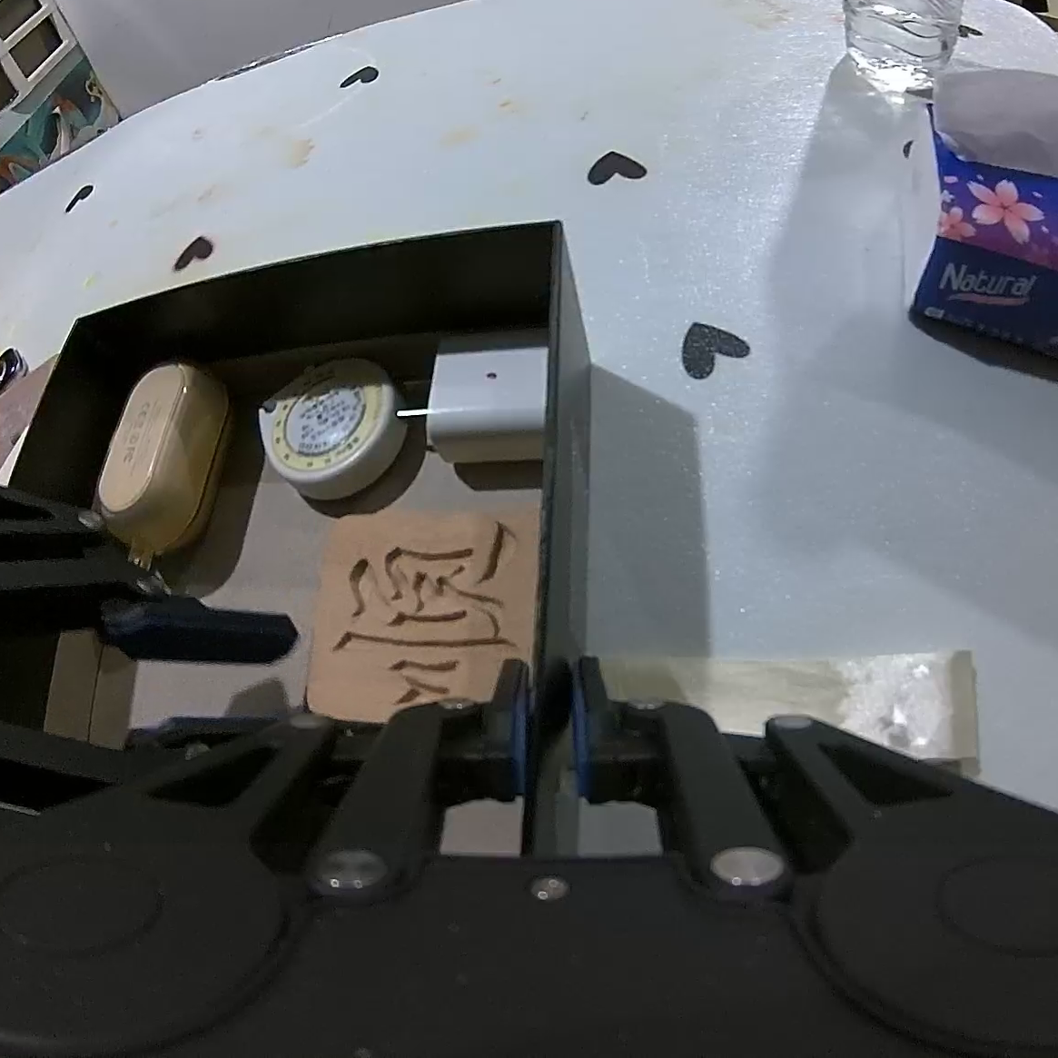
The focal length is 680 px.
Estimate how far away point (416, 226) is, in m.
0.295
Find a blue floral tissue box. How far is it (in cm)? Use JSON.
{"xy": [1042, 264], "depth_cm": 17.3}
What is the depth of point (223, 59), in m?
0.892
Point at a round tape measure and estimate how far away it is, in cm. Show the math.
Location: (331, 429)
Endpoints: (278, 473), (393, 386)
Size in pixels = √((393 − 278)² + (473 − 386)²) = 144 px
Actual size ≈ 5.1 cm
Distance from the camera = focal length × actual size ÷ size in pixels = 680 × 5.1 ÷ 144 = 24.1 cm
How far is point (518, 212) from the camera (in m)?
0.287
